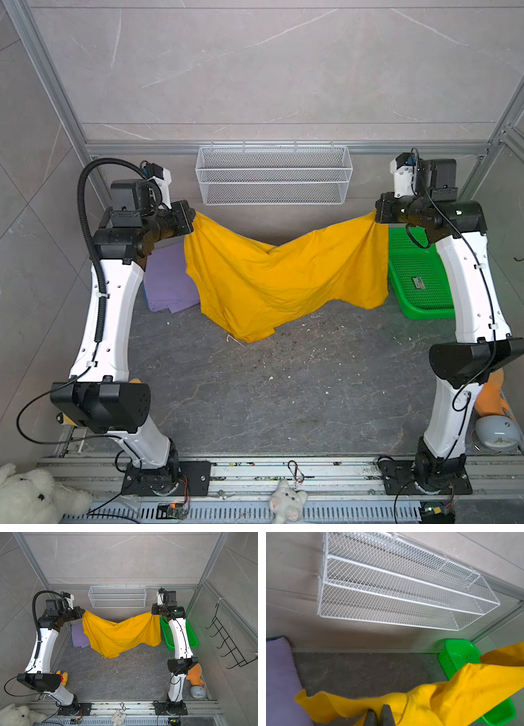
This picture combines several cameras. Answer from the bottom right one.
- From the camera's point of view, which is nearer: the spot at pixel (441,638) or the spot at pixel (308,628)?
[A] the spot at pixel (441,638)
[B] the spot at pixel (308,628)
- B
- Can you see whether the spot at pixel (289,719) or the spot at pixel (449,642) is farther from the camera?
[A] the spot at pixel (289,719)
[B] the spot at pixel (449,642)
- B
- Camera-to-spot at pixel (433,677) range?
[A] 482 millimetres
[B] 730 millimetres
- B
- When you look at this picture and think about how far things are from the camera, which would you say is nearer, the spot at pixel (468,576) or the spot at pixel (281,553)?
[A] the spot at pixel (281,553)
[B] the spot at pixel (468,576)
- A
